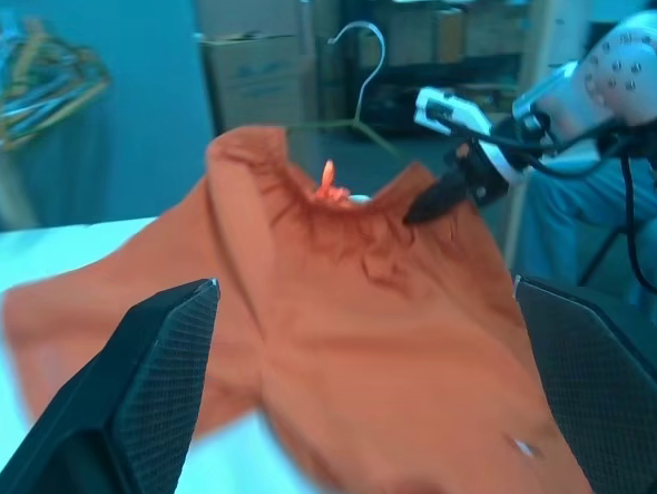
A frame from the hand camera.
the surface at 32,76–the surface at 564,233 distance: 112.8 centimetres
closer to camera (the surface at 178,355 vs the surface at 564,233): the surface at 178,355
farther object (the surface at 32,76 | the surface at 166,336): the surface at 32,76
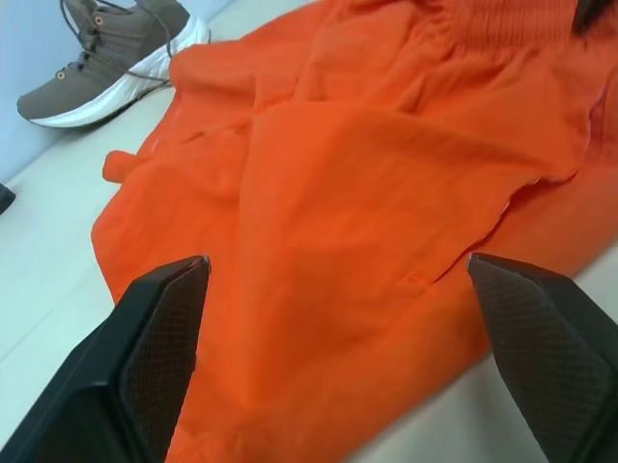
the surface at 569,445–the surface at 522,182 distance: 10.9 centimetres
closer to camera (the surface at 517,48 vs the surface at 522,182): the surface at 522,182
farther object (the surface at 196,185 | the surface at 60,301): the surface at 60,301
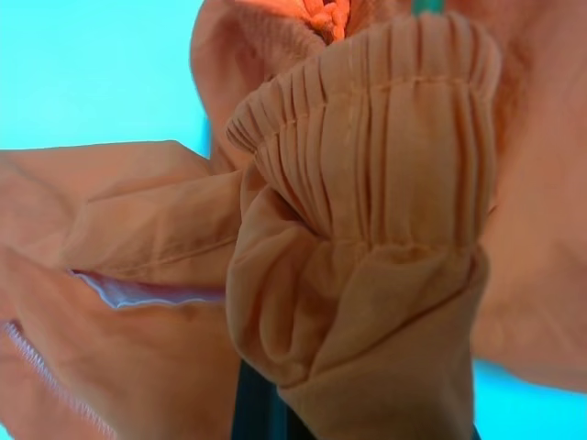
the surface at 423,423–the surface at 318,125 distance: 6.0 centimetres
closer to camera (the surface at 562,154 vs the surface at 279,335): the surface at 279,335
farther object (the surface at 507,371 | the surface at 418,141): the surface at 507,371
